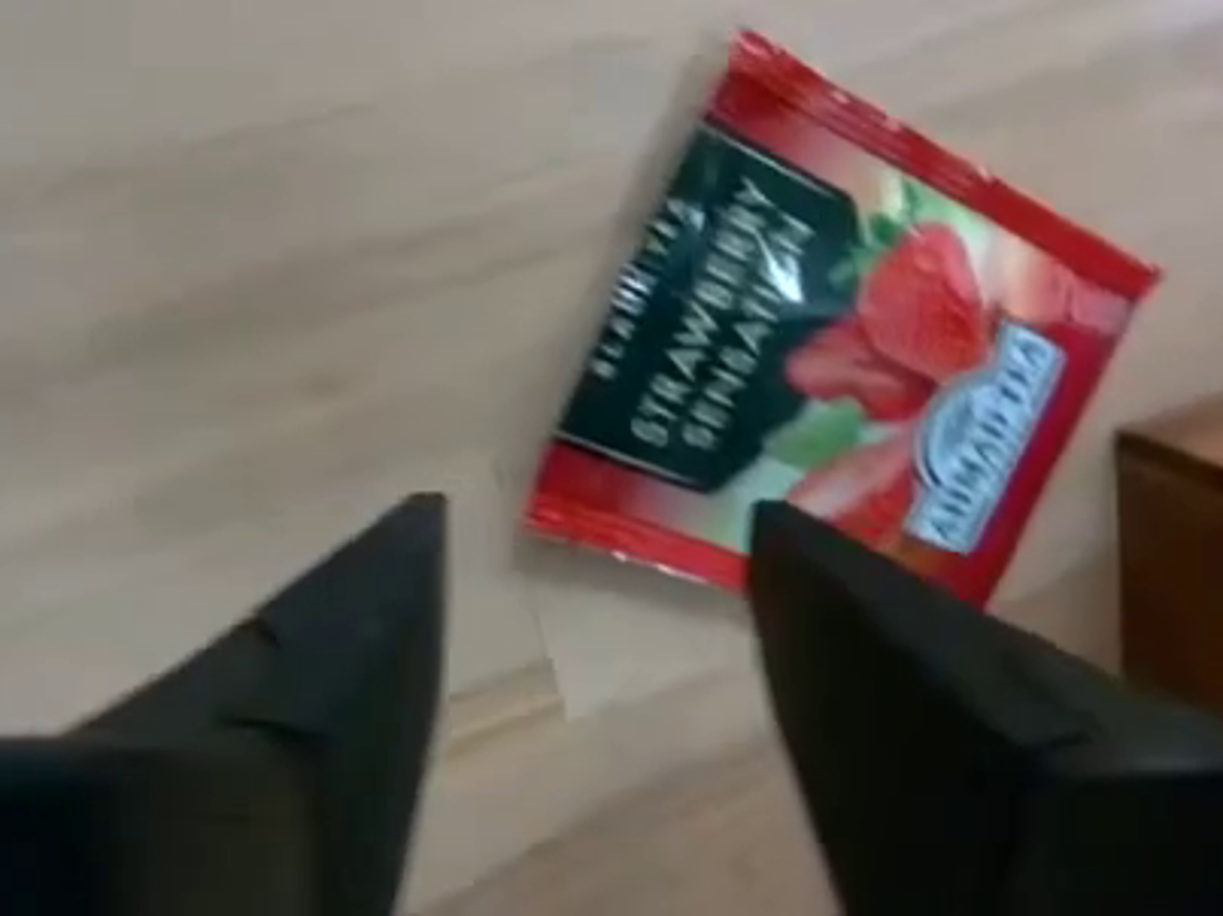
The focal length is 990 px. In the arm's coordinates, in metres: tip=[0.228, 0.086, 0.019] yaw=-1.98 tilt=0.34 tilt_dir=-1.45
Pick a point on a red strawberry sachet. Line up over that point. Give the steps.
Red strawberry sachet: pixel (869, 313)
Spot straight below the gripper: (564, 502)
Offset right in the picture ~ 0.041 m
Offset up in the picture ~ 0.023 m
Picture right, in the arm's axes = (cos(yaw), sin(yaw)) = (cos(-1.98), sin(-1.98)) = (-0.398, -0.917)
Picture up, in the arm's axes = (-sin(yaw), cos(yaw)) = (0.917, -0.398)
Move = offset right * picture right + offset up * picture up = 0.041 * (-0.398, -0.917) + 0.023 * (0.917, -0.398) = (0.005, -0.047) m
Goal = tip + move = (0.228, 0.086) + (0.005, -0.047) = (0.233, 0.039) m
Distance to move = sqrt(0.005**2 + (-0.047)**2) = 0.047 m
Already lined up (within 0.02 m)? 0.047 >= 0.02, so no
